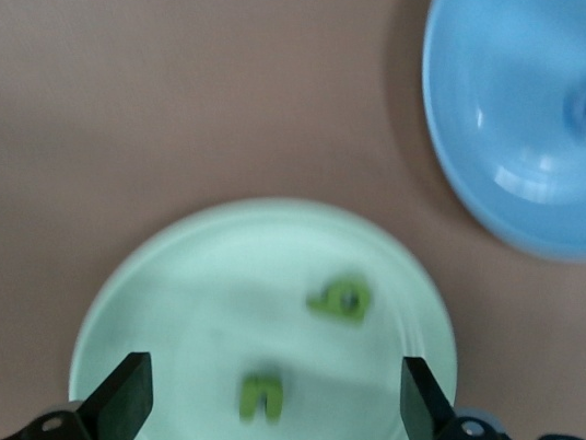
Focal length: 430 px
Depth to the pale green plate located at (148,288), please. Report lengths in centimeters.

About 21.4cm.

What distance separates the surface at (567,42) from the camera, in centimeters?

About 22.8cm.

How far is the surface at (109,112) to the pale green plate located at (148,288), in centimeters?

It's about 9.0cm.

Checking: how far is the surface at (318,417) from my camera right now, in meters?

0.242m from the camera.

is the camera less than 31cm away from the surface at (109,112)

Yes

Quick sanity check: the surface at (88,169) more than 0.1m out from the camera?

Yes

